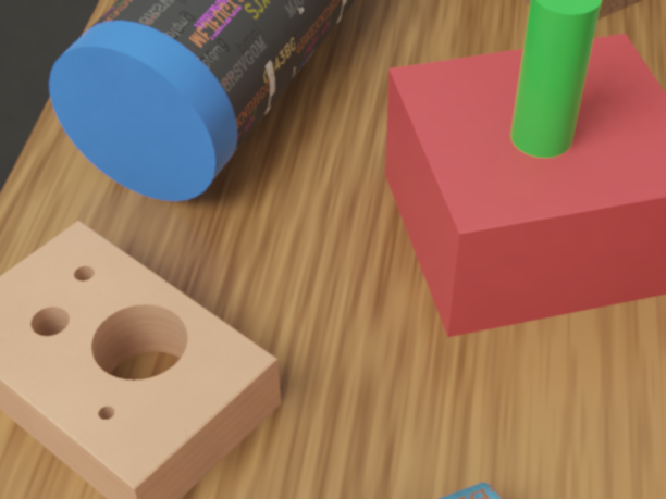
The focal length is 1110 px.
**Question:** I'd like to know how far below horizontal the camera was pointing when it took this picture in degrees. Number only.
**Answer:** 48

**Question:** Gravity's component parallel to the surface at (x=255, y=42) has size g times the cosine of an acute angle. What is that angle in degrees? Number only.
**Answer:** 32

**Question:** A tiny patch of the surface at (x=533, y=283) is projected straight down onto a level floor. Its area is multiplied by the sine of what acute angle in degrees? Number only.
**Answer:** 0

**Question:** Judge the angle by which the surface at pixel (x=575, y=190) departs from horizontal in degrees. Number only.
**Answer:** 0

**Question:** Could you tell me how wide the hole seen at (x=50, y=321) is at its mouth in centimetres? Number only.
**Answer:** 1.1

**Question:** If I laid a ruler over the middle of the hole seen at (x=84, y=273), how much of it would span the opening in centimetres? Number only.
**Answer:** 0.6

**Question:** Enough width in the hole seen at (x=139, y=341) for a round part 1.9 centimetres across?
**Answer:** yes

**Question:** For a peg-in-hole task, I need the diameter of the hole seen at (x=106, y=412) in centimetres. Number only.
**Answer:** 0.5

